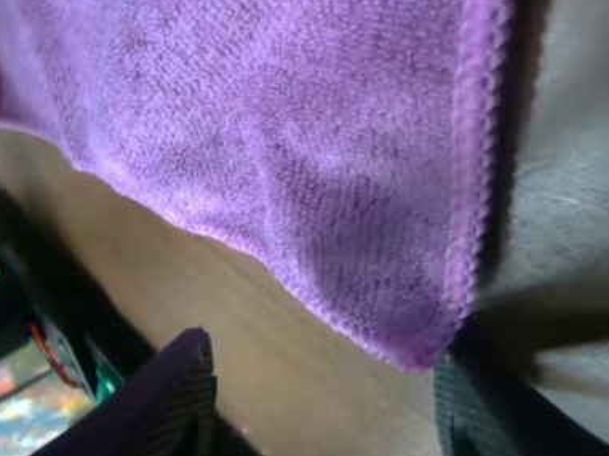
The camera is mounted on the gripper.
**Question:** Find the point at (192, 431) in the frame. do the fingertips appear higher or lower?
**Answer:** higher

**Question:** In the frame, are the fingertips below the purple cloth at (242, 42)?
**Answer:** yes

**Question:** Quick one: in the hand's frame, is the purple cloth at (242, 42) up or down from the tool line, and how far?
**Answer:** 0.054 m up

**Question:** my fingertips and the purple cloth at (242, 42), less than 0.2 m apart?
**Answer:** yes

